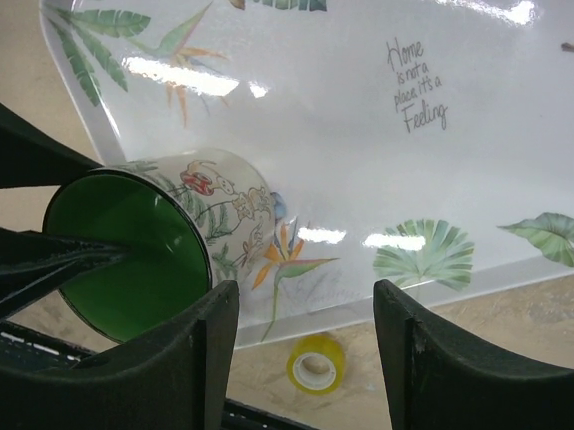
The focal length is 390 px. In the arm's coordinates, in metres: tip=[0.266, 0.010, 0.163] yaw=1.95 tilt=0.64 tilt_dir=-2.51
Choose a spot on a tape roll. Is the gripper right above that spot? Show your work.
Tape roll: pixel (317, 362)
Going straight down, the gripper lands at: (345, 212)
Gap right in the image: about -0.022 m
Gap up in the image: about -0.132 m
Image right, in the arm's axes = (cos(yaw), sin(yaw)) = (cos(1.95), sin(1.95)) = (-0.370, 0.929)
Image up, in the arm's axes = (-sin(yaw), cos(yaw)) = (-0.929, -0.370)
Move = gap right * image right + gap up * image up = -0.022 * (-0.370, 0.929) + (-0.132) * (-0.929, -0.370) = (0.131, 0.028) m
Target = tip + move = (0.266, 0.010) + (0.131, 0.028) = (0.397, 0.038) m
Length of the move = sqrt(0.131^2 + 0.028^2) = 0.134 m
Lined up (within 0.02 m)? 0.134 >= 0.02, so no
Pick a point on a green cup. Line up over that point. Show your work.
Green cup: pixel (132, 259)
Going straight down, the gripper lands at: (345, 212)
Gap right in the image: about -0.107 m
Gap up in the image: about -0.010 m
Image right, in the arm's axes = (cos(yaw), sin(yaw)) = (cos(1.95), sin(1.95)) = (-0.370, 0.929)
Image up, in the arm's axes = (-sin(yaw), cos(yaw)) = (-0.929, -0.370)
Move = gap right * image right + gap up * image up = -0.107 * (-0.370, 0.929) + (-0.010) * (-0.929, -0.370) = (0.049, -0.096) m
Target = tip + move = (0.266, 0.010) + (0.049, -0.096) = (0.315, -0.086) m
Length of the move = sqrt(0.049^2 + (-0.096)^2) = 0.108 m
Already lined up (within 0.02 m)? 0.108 >= 0.02, so no
